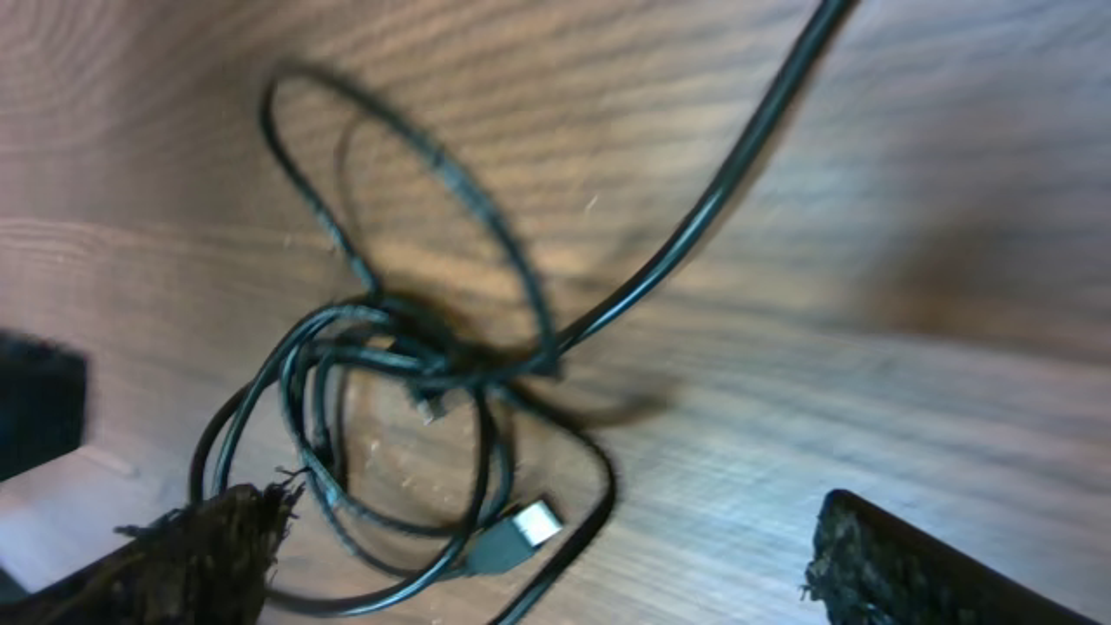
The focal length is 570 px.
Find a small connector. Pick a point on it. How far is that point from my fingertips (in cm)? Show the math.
Where the fingertips would meet: at (549, 516), depth: about 9.5 cm
Small connector: at (504, 547), depth: about 19.7 cm
Forward = object depth - fingertip depth = 19.7 - 9.5 = 10.2 cm
Right of the fingertips: about -1.6 cm
Down from the fingertips: about 4.9 cm
Total distance = sqrt(forward^2 + right^2 + down^2) = sqrt(10.2^2 + (-1.6)^2 + 4.9^2) = 11.4 cm
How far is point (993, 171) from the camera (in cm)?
10.6
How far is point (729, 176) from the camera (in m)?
0.129
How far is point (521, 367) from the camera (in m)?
0.175
